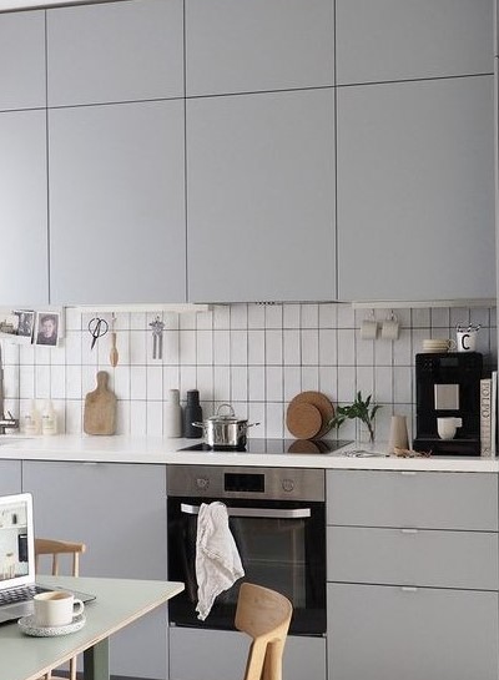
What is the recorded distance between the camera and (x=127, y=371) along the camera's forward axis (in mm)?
4394

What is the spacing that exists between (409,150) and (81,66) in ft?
4.44

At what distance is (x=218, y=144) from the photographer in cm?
386

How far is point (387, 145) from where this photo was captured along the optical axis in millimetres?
3654

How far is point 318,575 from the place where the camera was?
3.57 metres

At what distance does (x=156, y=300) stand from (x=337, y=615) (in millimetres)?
1373

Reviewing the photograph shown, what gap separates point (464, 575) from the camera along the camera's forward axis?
3396mm

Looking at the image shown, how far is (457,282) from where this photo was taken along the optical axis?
3582 mm

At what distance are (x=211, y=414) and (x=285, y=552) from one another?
32.8 inches

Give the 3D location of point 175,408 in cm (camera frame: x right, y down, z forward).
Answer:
(-31, 29, 425)

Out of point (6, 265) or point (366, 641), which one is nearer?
point (366, 641)

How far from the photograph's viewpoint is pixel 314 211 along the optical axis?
3743mm

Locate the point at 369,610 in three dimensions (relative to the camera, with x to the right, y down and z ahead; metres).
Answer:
(0.42, 0.95, 3.51)

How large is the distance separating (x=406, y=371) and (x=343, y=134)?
972 millimetres

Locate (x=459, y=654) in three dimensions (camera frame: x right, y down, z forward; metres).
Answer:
(0.71, 1.07, 3.40)

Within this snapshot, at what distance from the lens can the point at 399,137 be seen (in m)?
3.64

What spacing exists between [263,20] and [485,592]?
2210mm

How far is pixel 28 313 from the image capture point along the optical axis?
450 cm

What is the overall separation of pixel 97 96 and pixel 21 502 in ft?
6.67
